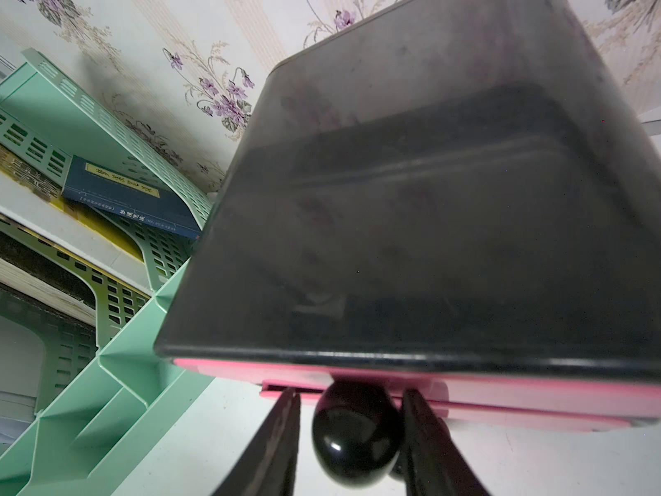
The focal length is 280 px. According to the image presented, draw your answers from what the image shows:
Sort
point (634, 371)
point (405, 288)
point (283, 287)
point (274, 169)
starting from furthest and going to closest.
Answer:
point (274, 169) > point (283, 287) > point (405, 288) > point (634, 371)

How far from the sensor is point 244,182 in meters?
0.142

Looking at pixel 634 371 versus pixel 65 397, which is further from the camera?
pixel 65 397

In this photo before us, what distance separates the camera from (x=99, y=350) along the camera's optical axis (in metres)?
0.312

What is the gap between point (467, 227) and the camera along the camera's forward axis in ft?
0.249

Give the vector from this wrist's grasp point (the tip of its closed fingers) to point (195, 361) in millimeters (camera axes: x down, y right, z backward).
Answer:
(-10, -56, -12)

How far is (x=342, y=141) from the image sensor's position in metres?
0.121

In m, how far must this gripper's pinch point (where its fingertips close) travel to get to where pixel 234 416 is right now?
0.256

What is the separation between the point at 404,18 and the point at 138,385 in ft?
1.290

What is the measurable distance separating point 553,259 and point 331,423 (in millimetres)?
71

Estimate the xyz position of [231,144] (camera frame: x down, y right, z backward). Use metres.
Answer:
(-0.156, -0.159, -0.456)

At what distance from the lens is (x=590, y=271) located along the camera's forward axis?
2.30 inches

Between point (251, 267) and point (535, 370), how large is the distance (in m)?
0.092

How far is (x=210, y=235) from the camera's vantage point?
0.438ft

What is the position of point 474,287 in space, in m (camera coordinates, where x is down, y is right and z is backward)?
(0.009, 0.036, -0.068)

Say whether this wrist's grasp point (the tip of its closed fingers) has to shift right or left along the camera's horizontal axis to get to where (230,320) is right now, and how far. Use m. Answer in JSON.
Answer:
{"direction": "left", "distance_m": 0.041}

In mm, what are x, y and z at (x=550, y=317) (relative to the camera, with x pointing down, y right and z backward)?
(14, 48, -58)

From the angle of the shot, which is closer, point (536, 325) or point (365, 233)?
point (536, 325)

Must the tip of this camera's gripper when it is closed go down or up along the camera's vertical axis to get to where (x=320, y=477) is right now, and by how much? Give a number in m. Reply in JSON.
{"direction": "down", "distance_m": 0.127}

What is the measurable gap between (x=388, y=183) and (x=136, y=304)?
445mm

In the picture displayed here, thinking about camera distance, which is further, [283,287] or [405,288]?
[283,287]

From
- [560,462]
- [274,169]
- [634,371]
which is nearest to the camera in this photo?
[634,371]

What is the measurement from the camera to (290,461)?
0.282 feet

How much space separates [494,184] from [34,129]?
54.2 cm

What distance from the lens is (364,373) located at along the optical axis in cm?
7.7

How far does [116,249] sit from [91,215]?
4.9cm

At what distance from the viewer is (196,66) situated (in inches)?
14.13
